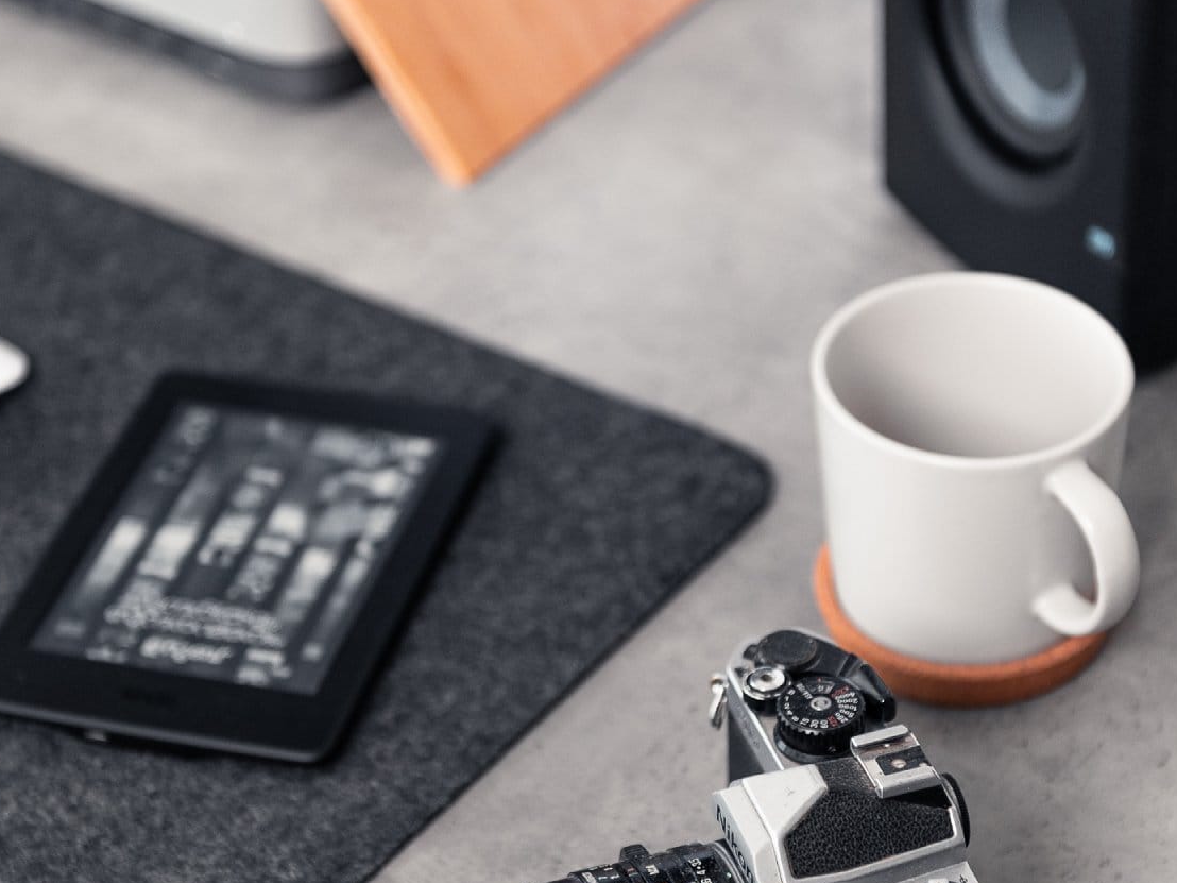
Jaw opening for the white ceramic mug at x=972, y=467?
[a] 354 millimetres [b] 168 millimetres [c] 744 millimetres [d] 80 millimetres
d
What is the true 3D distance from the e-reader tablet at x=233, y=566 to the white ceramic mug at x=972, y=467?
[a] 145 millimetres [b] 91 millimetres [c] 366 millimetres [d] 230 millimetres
d
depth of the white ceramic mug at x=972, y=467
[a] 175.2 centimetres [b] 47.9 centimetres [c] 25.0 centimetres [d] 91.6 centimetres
d
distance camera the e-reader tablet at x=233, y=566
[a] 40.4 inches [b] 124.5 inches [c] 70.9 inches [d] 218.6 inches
a
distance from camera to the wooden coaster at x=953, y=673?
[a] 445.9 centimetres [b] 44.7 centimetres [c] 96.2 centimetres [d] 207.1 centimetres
c
